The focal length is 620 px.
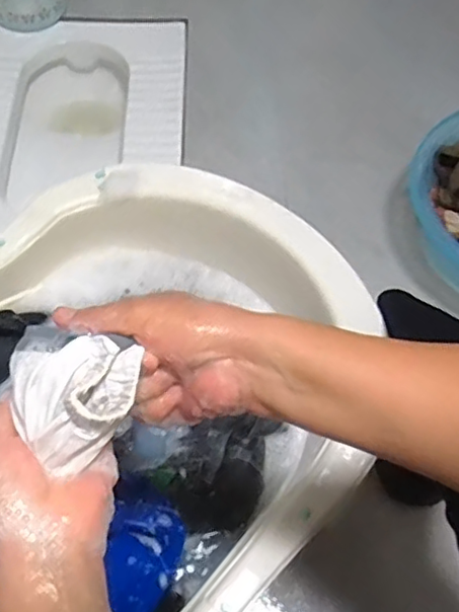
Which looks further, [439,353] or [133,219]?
[133,219]

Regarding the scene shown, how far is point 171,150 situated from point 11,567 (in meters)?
0.914

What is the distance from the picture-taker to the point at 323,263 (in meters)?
0.760

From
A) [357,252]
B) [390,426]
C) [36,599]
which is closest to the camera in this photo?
[36,599]

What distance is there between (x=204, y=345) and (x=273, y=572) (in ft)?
1.158

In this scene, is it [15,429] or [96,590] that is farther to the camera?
[15,429]

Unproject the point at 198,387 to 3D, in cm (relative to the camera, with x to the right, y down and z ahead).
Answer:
(-1.9, 4.8, 36.5)

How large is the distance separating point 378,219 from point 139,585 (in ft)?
2.195

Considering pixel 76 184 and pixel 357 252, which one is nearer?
pixel 76 184

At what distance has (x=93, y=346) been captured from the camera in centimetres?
35.8

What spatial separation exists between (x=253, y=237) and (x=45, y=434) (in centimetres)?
49.0

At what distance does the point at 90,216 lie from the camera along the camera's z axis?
804 mm

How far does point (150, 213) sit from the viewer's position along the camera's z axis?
32.06 inches

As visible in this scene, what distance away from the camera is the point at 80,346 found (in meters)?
0.359

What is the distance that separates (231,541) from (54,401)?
418mm

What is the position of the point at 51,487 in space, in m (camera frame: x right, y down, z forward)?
(-0.102, 0.104, 0.348)

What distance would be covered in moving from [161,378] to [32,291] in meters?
0.497

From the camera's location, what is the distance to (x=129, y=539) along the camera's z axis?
2.172 feet

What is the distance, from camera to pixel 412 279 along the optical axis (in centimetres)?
98.9

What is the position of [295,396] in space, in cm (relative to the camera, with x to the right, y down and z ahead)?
(3.7, 5.2, 36.0)

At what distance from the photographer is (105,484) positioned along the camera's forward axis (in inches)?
14.48

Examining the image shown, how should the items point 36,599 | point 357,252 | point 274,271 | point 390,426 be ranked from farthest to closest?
1. point 357,252
2. point 274,271
3. point 390,426
4. point 36,599

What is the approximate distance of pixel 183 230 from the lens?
2.726ft
